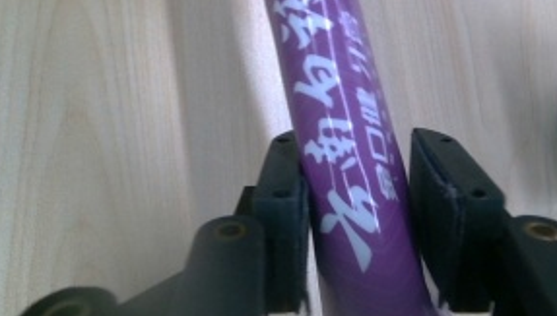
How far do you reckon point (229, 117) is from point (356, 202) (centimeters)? 8.9 centimeters
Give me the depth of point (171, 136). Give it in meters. 0.154 meters
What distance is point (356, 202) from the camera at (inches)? 3.1 inches
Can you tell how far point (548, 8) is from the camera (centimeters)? 19.0 centimeters
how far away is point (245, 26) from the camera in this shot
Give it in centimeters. 16.4 centimeters
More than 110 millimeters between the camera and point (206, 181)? Yep
